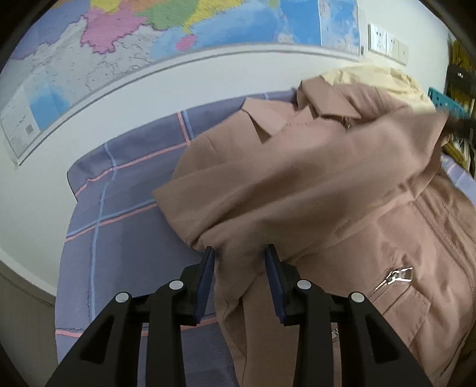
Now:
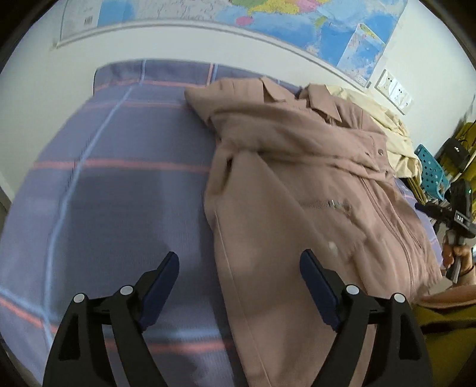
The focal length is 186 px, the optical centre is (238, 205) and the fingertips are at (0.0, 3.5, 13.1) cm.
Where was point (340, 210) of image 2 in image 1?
[400, 281]
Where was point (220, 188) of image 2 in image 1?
[242, 343]
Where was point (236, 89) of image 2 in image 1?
[218, 146]
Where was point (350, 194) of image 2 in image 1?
[407, 241]
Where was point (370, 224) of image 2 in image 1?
[432, 272]
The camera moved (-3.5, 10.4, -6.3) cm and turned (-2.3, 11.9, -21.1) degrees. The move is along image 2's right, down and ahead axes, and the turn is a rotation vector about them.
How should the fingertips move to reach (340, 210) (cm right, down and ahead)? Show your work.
Same point in image 1: (400, 281)
Lens distortion: too large to triangulate
Depth by eye ≈ 19.8 cm
Right of the camera ≈ 12.2 cm
Down from the camera ≈ 0.6 cm
From the fingertips = (right, down, depth) − fingertips = (12.2, 0.6, 19.8) − (0.0, 3.5, 13.1) = (12.2, -2.9, 6.7) cm
Between the fingers? no
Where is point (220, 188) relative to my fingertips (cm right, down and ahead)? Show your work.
Same point in image 1: (242, 343)
Lens distortion: too large to triangulate
Depth by eye ≈ 15.9 cm
Right of the camera = (x − centre x) × depth ÷ focal length = (220 − 238) × 15.9 ÷ 186 = -1.5 cm
Down from the camera = (y − centre y) × depth ÷ focal length = (188 − 205) × 15.9 ÷ 186 = -1.5 cm
From the fingertips = (right, down, depth) − fingertips = (-1.5, -1.5, 15.9) − (0.0, 3.5, 13.1) = (-1.5, -5.0, 2.8) cm
Between the fingers? no
